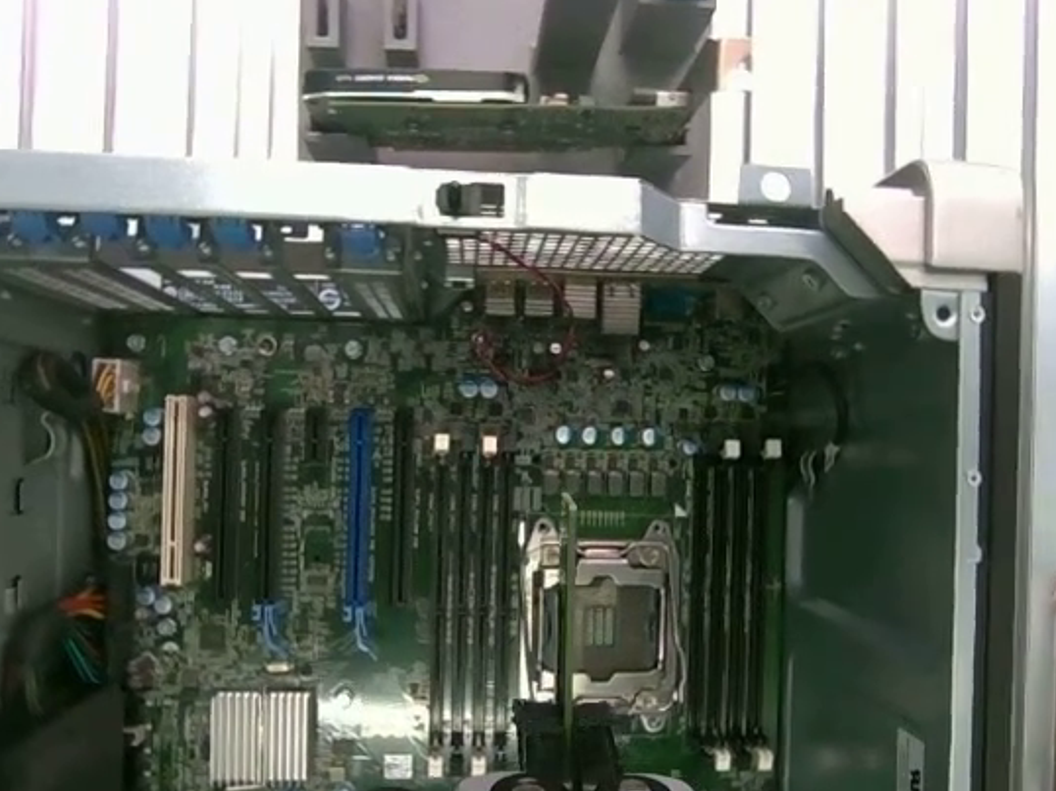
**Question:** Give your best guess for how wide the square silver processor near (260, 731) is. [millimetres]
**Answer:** 46mm

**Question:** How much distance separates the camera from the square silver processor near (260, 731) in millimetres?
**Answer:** 357mm

